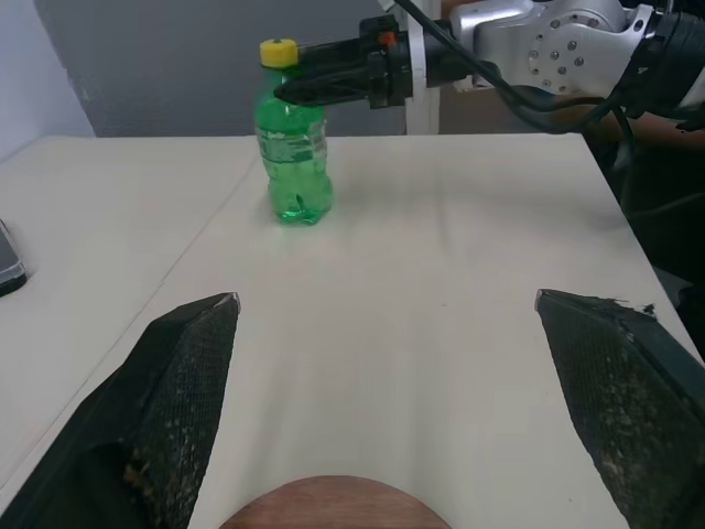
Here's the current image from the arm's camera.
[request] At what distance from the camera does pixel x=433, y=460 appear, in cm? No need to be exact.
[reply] roughly 22cm
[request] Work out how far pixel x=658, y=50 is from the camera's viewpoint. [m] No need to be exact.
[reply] roughly 0.26m
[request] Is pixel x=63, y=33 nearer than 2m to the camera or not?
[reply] yep
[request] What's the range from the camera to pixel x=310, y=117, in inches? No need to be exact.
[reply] roughly 14in
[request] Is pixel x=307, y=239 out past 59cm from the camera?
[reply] nope
